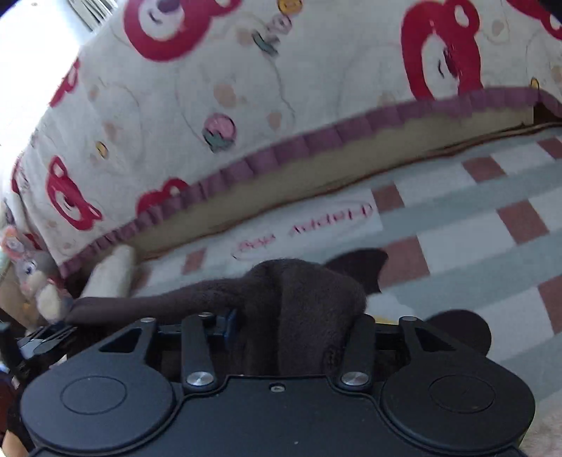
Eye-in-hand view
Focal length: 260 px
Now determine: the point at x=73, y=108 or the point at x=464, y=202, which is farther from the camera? point at x=73, y=108
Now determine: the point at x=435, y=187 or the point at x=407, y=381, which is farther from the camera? point at x=435, y=187
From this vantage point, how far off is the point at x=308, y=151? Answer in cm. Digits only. 44.2
